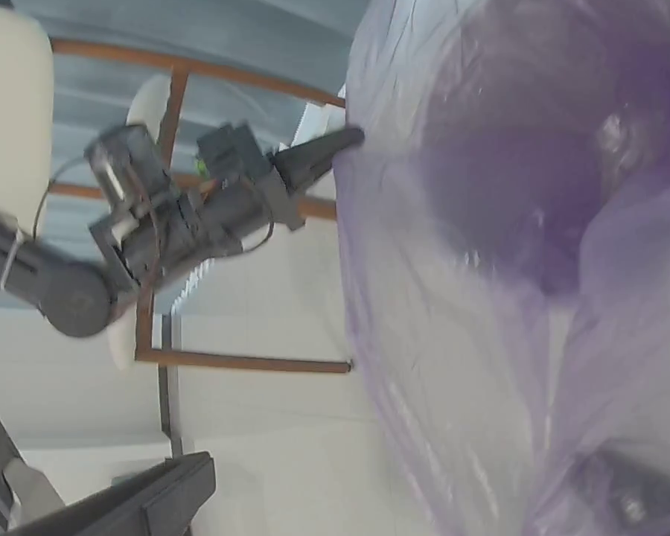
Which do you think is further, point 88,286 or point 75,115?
point 75,115

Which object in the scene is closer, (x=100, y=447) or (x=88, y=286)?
(x=88, y=286)

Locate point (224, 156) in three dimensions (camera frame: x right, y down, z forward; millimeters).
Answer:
(-86, -84, 289)

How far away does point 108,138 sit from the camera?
0.269 m

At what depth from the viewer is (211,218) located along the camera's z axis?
294mm

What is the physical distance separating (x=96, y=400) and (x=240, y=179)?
3455mm

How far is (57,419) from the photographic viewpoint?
2.658 metres

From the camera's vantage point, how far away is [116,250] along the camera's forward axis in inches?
11.31

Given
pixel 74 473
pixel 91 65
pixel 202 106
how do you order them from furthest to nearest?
pixel 74 473
pixel 202 106
pixel 91 65

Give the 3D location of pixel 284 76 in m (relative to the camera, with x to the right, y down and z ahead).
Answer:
(-0.121, -0.425, 0.816)

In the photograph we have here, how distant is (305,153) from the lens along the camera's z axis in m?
0.300

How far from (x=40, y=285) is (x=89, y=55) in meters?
0.522

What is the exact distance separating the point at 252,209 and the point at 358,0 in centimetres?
61.0

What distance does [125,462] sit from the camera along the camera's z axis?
2780mm

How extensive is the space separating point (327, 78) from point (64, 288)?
75.6 cm

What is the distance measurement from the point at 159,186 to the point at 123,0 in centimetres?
59.4

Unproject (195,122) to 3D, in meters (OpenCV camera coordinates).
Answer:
(-0.374, -0.378, 0.969)

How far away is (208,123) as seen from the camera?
97.5 cm

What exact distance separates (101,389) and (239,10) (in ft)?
10.701

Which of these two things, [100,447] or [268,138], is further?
[100,447]

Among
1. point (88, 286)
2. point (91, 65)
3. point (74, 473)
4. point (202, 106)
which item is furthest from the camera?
point (74, 473)

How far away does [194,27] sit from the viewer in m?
0.682

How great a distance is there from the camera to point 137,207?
0.283 meters
